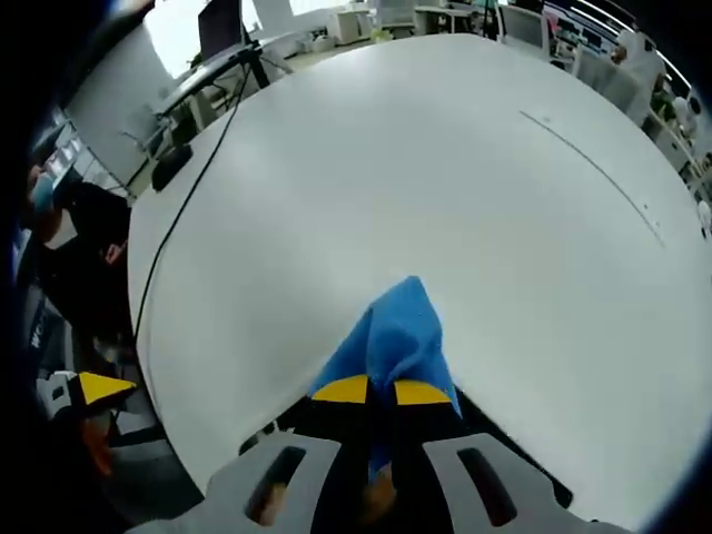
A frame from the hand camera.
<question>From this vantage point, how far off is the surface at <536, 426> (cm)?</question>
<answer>roughly 10.1 centimeters</answer>
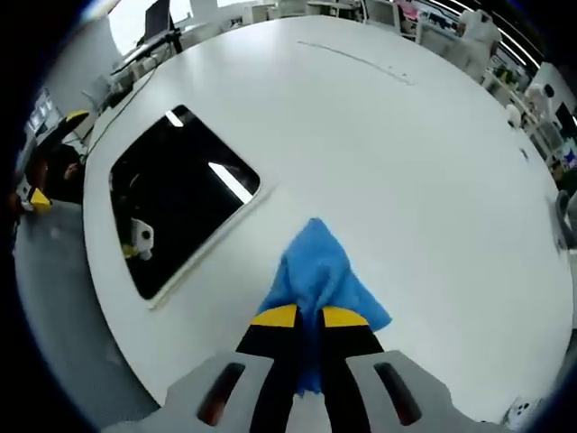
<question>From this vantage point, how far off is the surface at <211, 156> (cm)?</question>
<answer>roughly 16.7 centimeters</answer>
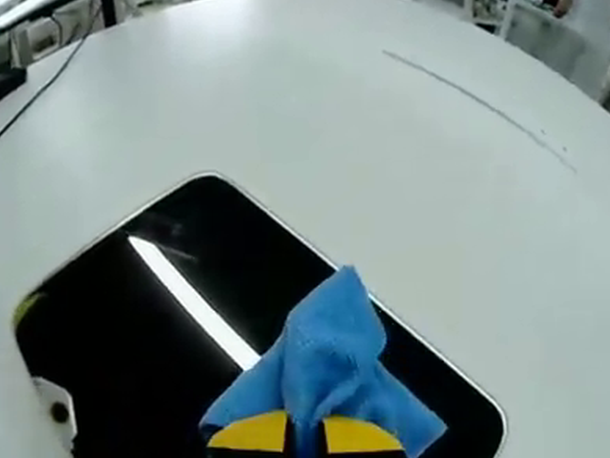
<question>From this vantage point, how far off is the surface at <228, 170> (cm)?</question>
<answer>roughly 21.6 centimeters</answer>
